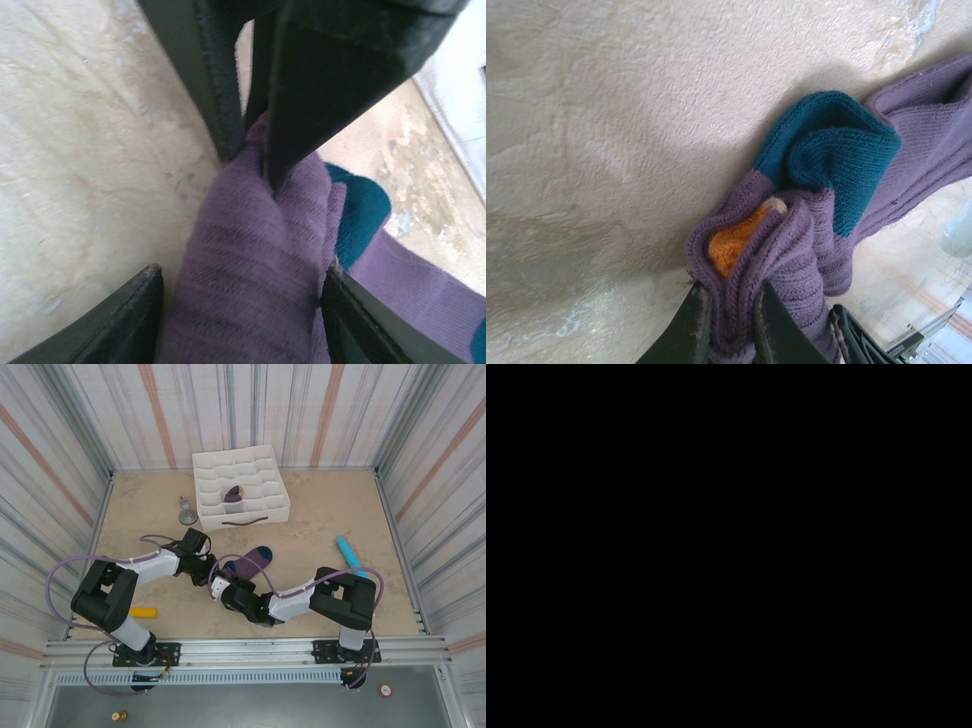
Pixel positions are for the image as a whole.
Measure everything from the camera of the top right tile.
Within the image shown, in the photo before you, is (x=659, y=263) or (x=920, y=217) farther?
(x=920, y=217)

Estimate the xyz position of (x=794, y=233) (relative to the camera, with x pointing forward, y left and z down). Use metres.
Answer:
(0.085, -0.020, 0.015)

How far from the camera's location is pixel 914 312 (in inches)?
14.89

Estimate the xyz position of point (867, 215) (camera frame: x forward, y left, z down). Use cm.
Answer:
(13.8, -6.6, 1.7)

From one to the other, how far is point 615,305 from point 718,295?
0.04 m

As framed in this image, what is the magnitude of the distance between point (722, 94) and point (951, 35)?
115mm

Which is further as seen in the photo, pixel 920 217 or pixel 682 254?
pixel 920 217

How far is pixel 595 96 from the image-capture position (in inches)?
2.47

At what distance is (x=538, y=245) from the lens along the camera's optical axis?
7.1 centimetres

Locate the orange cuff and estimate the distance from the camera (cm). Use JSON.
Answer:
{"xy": [733, 244], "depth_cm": 8.3}

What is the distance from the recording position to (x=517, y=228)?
2.62 inches

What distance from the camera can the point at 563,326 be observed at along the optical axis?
0.283 feet

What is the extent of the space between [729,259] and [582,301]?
4.5 centimetres

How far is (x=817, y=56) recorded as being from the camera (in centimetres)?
9.1

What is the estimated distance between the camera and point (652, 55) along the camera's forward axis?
0.07m

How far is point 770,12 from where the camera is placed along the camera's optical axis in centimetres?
7.6

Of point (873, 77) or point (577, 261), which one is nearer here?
point (577, 261)

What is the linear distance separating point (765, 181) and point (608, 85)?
0.174 feet
